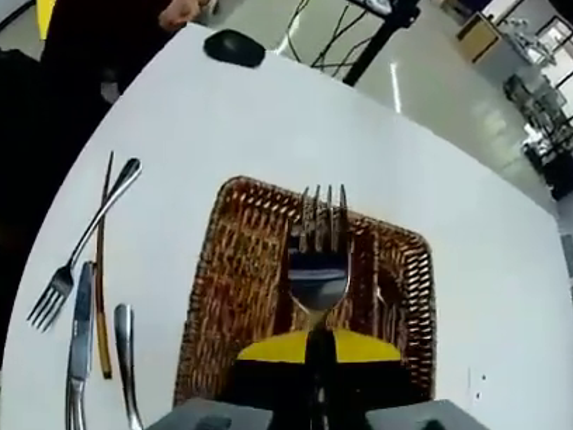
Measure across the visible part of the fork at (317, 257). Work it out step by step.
Actual size ~ 2.7 cm
Endpoints: (288, 258), (349, 256)
Size in the image = sqrt((349 - 288)**2 + (258 - 256)**2) = 61 px
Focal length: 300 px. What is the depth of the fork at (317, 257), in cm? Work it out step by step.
Distance from the camera = focal length * actual size / size in the image = 300 * 2.7 / 61 = 13.3 cm
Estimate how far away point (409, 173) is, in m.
0.475
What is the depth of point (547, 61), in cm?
323.6
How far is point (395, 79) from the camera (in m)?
2.248
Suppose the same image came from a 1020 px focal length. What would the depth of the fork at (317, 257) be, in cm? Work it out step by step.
Distance from the camera = focal length * actual size / size in the image = 1020 * 2.7 / 61 = 45.1 cm
